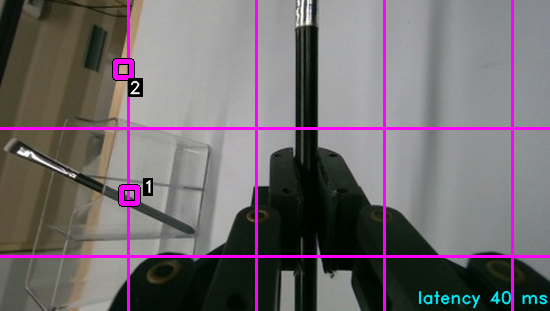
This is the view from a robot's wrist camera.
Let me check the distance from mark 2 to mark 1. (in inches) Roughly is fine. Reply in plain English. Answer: Approximately 15 in.
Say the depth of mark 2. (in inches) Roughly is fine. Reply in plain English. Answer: Around 19 in.
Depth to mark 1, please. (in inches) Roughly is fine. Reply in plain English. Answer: Approximately 8 in.
